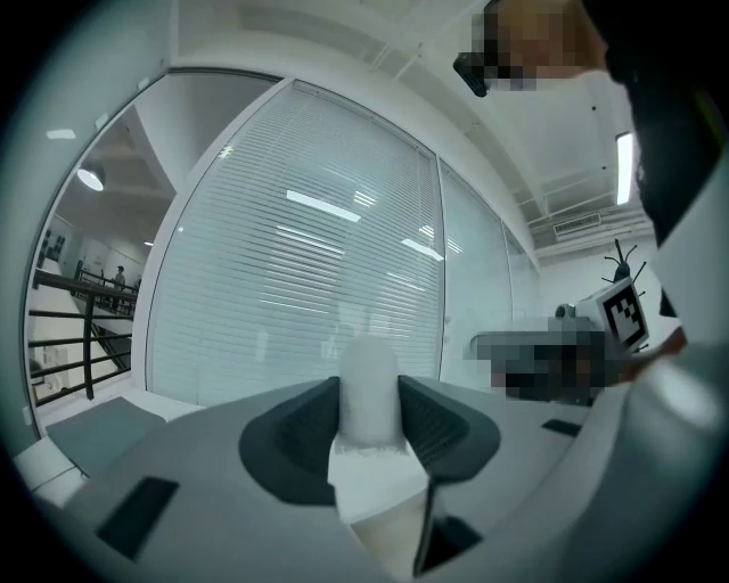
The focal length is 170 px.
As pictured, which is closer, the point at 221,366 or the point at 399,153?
the point at 221,366

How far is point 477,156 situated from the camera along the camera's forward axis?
158.0cm

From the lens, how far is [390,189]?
733 mm

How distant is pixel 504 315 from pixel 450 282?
0.799 metres

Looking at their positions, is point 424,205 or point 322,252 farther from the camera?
point 424,205

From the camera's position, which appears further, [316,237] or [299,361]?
[316,237]

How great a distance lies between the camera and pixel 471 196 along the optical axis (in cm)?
119.4

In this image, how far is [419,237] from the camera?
2.549 feet

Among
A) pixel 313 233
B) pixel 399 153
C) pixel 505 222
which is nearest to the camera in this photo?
pixel 313 233

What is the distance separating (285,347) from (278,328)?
0.193 feet

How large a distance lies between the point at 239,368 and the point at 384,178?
3.047ft

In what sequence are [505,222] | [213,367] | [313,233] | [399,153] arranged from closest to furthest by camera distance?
[213,367] → [313,233] → [399,153] → [505,222]

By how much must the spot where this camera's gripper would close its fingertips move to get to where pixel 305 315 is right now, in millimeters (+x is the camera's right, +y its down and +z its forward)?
(-186, 20, 382)

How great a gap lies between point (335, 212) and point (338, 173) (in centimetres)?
19.4

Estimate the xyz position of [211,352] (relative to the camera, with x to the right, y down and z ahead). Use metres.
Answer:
(-0.409, 0.162, 0.350)

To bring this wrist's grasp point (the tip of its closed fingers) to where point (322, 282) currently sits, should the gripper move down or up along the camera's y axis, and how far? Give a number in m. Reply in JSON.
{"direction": "up", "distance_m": 0.080}

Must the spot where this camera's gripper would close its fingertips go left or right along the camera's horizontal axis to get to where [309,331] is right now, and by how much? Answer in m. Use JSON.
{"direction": "left", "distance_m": 0.177}

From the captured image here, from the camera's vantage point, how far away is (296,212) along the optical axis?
0.514 metres

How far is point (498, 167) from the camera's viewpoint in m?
1.829

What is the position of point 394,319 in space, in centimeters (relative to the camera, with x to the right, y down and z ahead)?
(11.0, 10.7, 64.4)

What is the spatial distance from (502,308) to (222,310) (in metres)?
1.690

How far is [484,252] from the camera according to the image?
1122 millimetres

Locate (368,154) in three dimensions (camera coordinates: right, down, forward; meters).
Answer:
(0.012, -0.668, 0.707)

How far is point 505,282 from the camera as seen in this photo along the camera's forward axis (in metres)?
1.267

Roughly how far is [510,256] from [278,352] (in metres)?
2.112

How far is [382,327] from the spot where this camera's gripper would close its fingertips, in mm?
513

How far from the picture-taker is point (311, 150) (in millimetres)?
564
